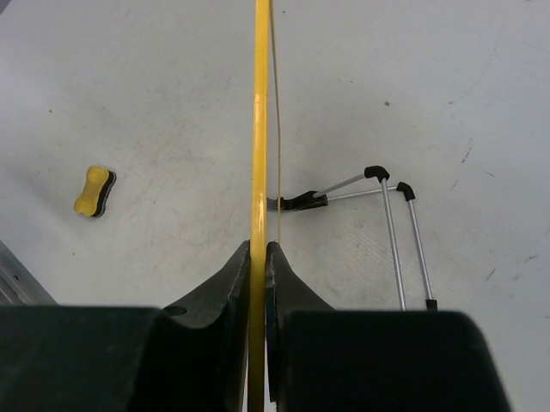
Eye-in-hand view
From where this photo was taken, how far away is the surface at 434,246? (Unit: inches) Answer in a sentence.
The surface at 434,246 appears at a camera distance of 14.8 inches.
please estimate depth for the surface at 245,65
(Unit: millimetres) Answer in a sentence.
The surface at 245,65 appears at a camera distance of 479 millimetres.
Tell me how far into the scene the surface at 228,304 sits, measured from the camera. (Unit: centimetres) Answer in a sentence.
The range from the camera to the surface at 228,304 is 8.4 centimetres.
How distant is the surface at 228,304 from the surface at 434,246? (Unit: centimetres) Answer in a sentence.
The real-world distance between the surface at 434,246 and the surface at 228,304 is approximately 34.9 centimetres.
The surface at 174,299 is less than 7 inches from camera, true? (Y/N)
N
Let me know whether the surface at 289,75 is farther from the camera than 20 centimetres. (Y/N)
Y
